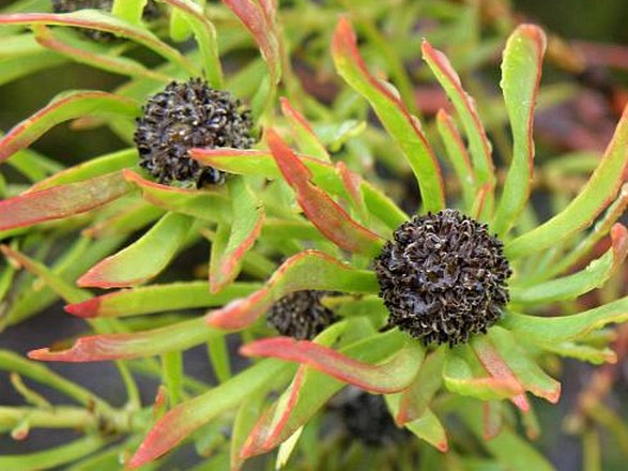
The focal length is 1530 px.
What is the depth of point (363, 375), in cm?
15.8
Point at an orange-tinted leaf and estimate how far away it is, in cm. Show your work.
Location: (295, 280)
Edge pixels: (208, 319), (372, 272)
Apparent size = sqrt((372 - 208)**2 + (319 - 272)**2) = 171 px
Physical size ~ 1.8 cm
Distance from the camera = focal length * physical size / apparent size = 1530 * 1.8 / 171 = 16.1 cm
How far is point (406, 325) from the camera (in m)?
0.17
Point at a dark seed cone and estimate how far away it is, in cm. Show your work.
Location: (443, 277)
Edge pixels: (396, 230), (490, 324)
Apparent size = sqrt((490 - 396)**2 + (324 - 230)**2) = 133 px
Physical size ~ 1.5 cm
Distance from the camera = focal length * physical size / apparent size = 1530 * 1.5 / 133 = 17.3 cm
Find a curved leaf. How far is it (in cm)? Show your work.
Location: (519, 117)
Edge pixels: (502, 234), (527, 25)
Apparent size = sqrt((527 - 502)**2 + (234 - 25)**2) = 210 px
Physical size ~ 2.3 cm
Distance from the camera = focal length * physical size / apparent size = 1530 * 2.3 / 210 = 16.8 cm
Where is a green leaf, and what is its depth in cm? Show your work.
Location: (316, 168)
Edge pixels: (192, 149), (408, 215)
Apparent size = sqrt((408 - 192)**2 + (215 - 149)**2) = 226 px
Physical size ~ 2.4 cm
Distance from the camera = focal length * physical size / apparent size = 1530 * 2.4 / 226 = 16.2 cm
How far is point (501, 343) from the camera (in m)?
0.17
